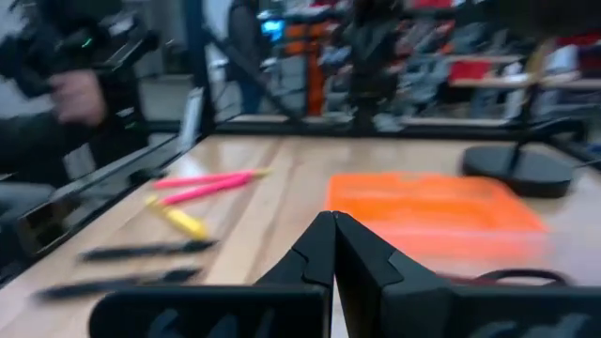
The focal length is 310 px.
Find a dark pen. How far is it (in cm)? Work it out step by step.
Location: (117, 253)
Opposite edges: (80, 256), (213, 245)
Size in pixels = sqrt((213 - 80)^2 + (256 - 245)^2) = 133 px
Real size: about 13.6 cm
Depth = focal length * real size / size in pixels = 310 * 13.6 / 133 = 31.7 cm
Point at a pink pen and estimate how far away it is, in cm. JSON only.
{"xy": [165, 183], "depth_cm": 46.9}
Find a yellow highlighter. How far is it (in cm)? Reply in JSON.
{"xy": [189, 224], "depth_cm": 35.7}
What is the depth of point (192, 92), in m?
0.660
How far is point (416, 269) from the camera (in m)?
0.065
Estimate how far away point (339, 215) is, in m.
0.103
